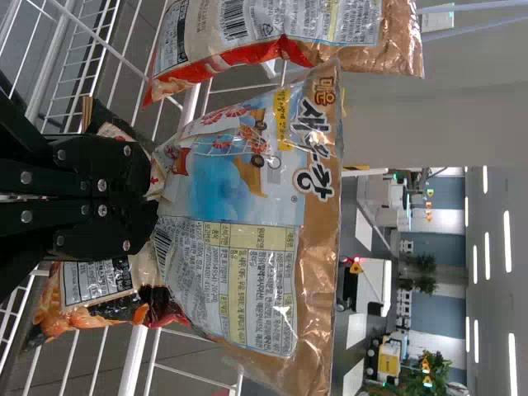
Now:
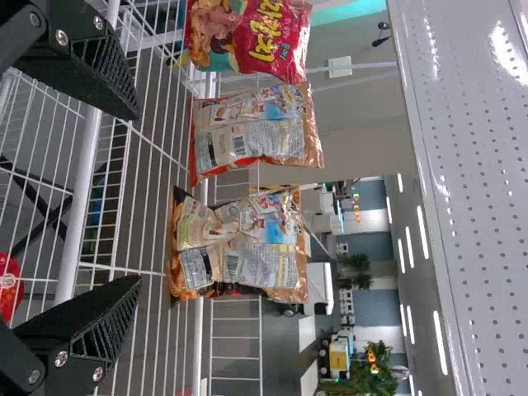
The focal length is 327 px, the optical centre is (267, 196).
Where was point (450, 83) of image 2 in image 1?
out of view
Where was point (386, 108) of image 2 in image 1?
[498, 70]
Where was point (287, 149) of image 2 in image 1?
[340, 28]
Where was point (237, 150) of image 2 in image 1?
[228, 25]
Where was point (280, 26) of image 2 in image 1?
out of view
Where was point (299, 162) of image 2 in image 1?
[364, 59]
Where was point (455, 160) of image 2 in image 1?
out of view
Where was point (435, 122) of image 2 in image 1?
out of view
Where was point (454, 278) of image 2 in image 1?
out of view
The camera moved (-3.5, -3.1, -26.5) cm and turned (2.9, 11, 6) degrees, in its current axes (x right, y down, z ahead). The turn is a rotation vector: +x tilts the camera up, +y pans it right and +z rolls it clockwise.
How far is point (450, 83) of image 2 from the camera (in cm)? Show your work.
Match in image 1: out of view, so can't triangulate
Depth by eye ≈ 49.9 cm
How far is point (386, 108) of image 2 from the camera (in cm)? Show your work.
Match in image 1: (498, 70)
Lens distortion: small
Corrected for the turn = (498, 70) rotated by (-2.9, -11, -6) degrees = (400, 83)
Shift in y = 83 − 108 = -25 px
Pixels from centre = 83 − 196 = -113 px
Depth = (focal length × move down − pixels from centre × move ahead) ÷ shift = (327 × (-3.1) − (-113) × (-26.5)) ÷ (-25) = (-1013.7 − 2994.5) ÷ (-25) = -4008.2 ÷ (-25) = 160.3 cm
